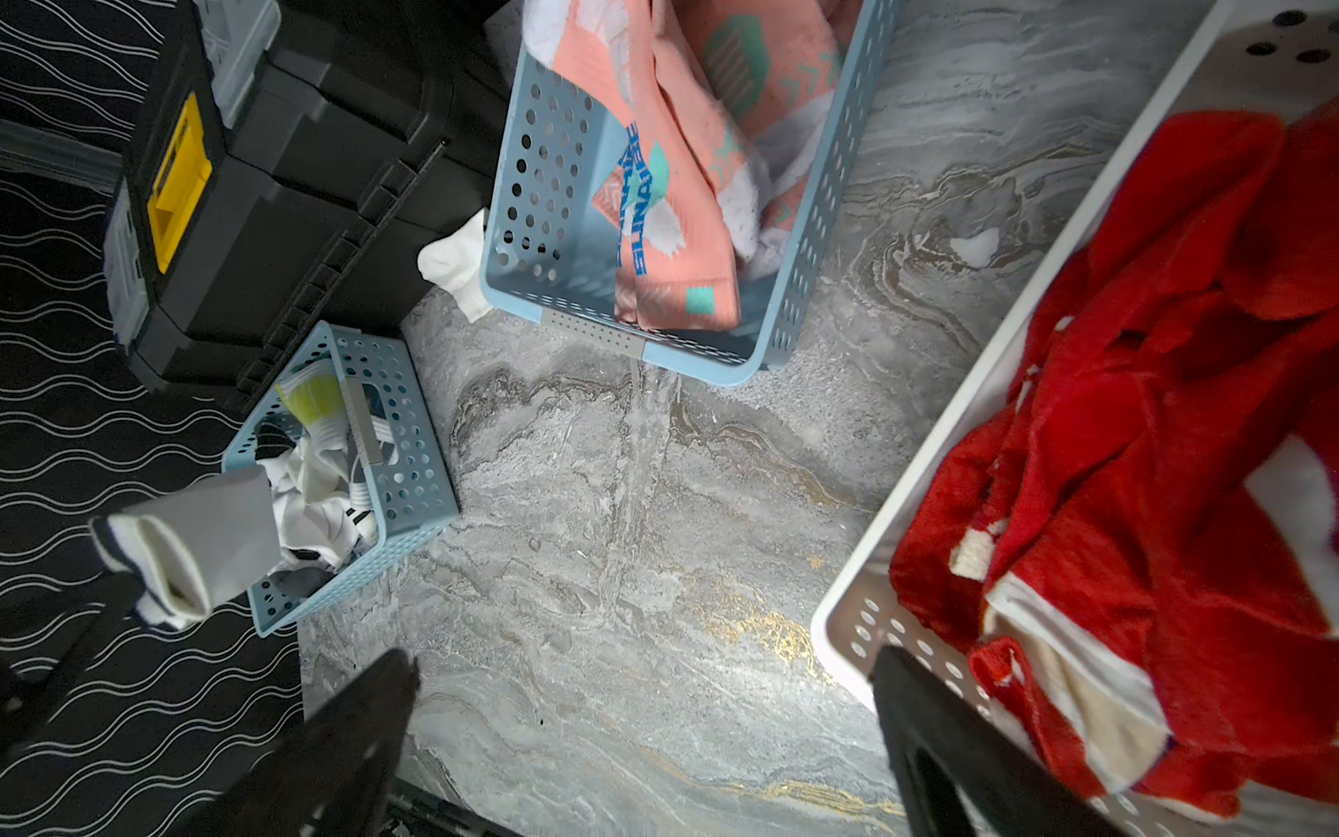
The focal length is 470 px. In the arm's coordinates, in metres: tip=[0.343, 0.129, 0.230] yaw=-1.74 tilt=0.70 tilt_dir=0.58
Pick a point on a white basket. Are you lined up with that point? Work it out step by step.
White basket: pixel (1192, 82)
Spot straight below the gripper: (831, 510)
Gap right in the image ≈ 0.127 m
Gap up in the image ≈ 0.156 m
Image right, in the arm's axes = (cos(yaw), sin(yaw)) = (cos(-1.74), sin(-1.74)) = (-0.168, -0.986)
Image up, in the arm's axes = (-sin(yaw), cos(yaw)) = (0.986, -0.168)
Move = gap right × image right + gap up × image up = 0.127 × (-0.168, -0.986) + 0.156 × (0.986, -0.168) = (0.132, -0.151) m
New position = tip + move = (0.343, 0.129) + (0.132, -0.151) = (0.475, -0.022) m
Length of the move = √(0.132² + (-0.151)²) = 0.201 m
Lined up (within 0.02 m)? 0.201 ≥ 0.02, so no
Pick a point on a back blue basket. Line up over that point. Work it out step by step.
Back blue basket: pixel (411, 486)
Spot straight below the gripper: (831, 510)
Gap right in the image ≈ -0.357 m
Gap up in the image ≈ -0.007 m, ignoring height (the point only appears above the landing spot because of the viewpoint)
Image right, in the arm's axes = (cos(yaw), sin(yaw)) = (cos(-1.74), sin(-1.74)) = (-0.168, -0.986)
Image up, in the arm's axes = (-sin(yaw), cos(yaw)) = (0.986, -0.168)
Move = gap right × image right + gap up × image up = -0.357 × (-0.168, -0.986) + (-0.007) × (0.986, -0.168) = (0.053, 0.353) m
New position = tip + move = (0.343, 0.129) + (0.053, 0.353) = (0.396, 0.482) m
Length of the move = √(0.053² + 0.353²) = 0.357 m
Already lined up (within 0.02 m)? 0.357 ≥ 0.02, so no
